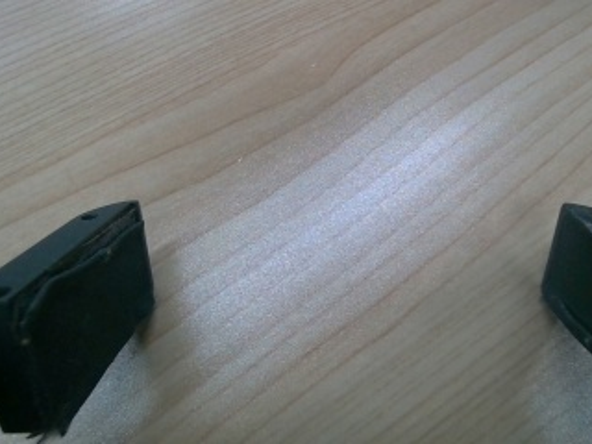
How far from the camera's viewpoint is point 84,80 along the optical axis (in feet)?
0.411

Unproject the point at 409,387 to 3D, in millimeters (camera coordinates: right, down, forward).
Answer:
(25, 37, 87)

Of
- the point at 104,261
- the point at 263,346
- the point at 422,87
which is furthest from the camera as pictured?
the point at 422,87

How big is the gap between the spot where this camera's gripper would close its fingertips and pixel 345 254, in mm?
14

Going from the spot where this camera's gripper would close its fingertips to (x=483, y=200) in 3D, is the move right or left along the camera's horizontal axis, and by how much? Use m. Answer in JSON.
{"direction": "right", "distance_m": 0.033}

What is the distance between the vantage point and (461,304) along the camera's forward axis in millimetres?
94

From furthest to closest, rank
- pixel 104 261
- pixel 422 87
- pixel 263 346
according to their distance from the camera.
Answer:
pixel 422 87 > pixel 263 346 > pixel 104 261

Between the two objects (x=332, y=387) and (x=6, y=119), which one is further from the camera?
(x=6, y=119)

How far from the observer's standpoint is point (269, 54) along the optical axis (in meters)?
0.127

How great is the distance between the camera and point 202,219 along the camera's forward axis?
10.5 cm

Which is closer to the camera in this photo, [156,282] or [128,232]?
[128,232]

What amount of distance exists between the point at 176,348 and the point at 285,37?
0.098 m

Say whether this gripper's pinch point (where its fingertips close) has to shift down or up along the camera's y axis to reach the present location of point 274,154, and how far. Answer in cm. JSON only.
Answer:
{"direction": "up", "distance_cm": 2.6}

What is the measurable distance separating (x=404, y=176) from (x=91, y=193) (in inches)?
3.29

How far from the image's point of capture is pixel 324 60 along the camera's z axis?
0.125 metres

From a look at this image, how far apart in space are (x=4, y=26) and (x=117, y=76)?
0.148 ft

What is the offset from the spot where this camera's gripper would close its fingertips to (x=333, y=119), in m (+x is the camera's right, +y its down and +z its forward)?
(-0.006, -0.037, 0.004)

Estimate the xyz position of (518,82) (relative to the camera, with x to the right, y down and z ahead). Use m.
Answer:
(0.069, -0.043, 0.119)

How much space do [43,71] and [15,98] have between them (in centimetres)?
1.2

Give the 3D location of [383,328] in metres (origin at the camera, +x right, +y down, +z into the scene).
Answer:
(0.021, 0.025, 0.092)

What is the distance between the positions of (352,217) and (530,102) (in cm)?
6.7

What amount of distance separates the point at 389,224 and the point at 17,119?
0.360 feet

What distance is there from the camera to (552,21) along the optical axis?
0.129 meters

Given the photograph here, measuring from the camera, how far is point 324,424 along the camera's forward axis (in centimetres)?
8.5

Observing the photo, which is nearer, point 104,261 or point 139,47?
point 104,261

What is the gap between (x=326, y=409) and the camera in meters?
0.086

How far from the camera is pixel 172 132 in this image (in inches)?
4.58
